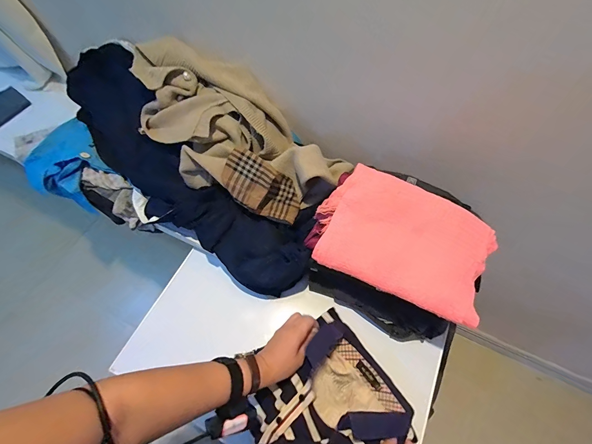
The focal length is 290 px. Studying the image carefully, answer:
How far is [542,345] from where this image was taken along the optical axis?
47.49 inches

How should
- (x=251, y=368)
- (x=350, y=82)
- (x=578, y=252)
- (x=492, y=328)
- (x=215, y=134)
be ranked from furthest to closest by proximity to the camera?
(x=492, y=328), (x=578, y=252), (x=350, y=82), (x=215, y=134), (x=251, y=368)

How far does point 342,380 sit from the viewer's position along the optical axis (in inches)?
20.49

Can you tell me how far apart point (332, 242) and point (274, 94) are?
36.5 centimetres

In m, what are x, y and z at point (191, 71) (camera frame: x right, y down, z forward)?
(-0.209, -0.301, 0.585)

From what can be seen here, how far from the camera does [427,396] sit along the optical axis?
21.92 inches

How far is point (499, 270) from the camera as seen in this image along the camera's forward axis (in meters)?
1.269

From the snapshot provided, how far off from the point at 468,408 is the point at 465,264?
3.438ft

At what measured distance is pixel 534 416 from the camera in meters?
1.151

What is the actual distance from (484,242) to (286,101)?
1.637ft

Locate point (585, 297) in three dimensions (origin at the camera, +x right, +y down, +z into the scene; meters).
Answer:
(1.141, 0.299, 1.148)

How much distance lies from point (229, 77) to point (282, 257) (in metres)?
0.399

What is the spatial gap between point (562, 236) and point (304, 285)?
1137mm

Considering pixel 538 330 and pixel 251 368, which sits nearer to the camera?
pixel 251 368

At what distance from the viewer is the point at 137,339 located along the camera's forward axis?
24.31 inches

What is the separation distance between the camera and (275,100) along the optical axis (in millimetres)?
660

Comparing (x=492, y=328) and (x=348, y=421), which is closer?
(x=348, y=421)

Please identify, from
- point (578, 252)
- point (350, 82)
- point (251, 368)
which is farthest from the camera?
point (578, 252)

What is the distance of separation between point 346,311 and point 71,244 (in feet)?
4.977

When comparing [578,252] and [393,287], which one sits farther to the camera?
[578,252]

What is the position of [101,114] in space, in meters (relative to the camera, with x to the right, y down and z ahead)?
(-0.470, -0.260, 0.706)

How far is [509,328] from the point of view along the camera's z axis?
4.091ft

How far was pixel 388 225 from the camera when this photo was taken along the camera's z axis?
52.7 cm
